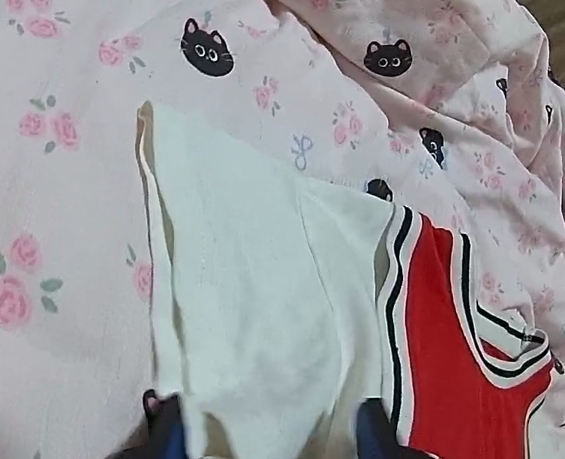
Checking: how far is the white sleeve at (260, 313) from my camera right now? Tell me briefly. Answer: Maybe 0.147 metres.
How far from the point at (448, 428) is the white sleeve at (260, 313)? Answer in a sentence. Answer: It's about 0.124 metres.
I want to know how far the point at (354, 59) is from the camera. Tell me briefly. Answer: Close to 0.274 metres.
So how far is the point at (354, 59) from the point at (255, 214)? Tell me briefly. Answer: Approximately 0.156 metres.
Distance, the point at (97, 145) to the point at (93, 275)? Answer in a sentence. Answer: I'd say 0.044 metres.
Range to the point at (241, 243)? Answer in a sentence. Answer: Its depth is about 0.158 metres.
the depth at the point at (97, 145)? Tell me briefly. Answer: Maybe 0.132 metres.
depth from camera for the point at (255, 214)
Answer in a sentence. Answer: The camera is 0.171 metres from the point at (255, 214).
